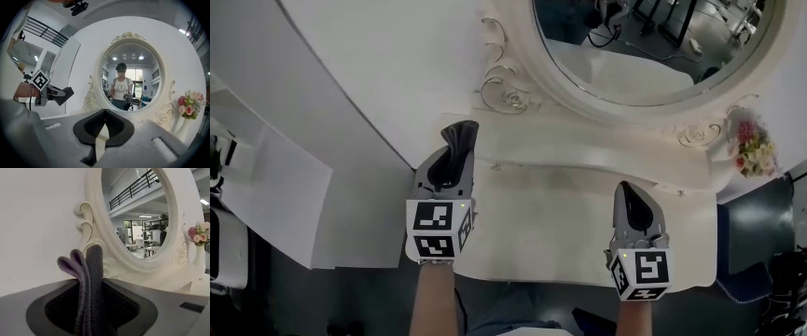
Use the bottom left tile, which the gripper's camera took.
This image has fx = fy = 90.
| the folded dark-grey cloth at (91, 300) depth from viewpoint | 92 millimetres |
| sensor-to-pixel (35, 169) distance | 193 millimetres |
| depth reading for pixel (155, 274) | 424 millimetres |
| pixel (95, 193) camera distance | 255 millimetres |
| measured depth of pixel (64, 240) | 292 millimetres |
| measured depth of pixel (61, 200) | 257 millimetres |
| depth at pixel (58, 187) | 243 millimetres |
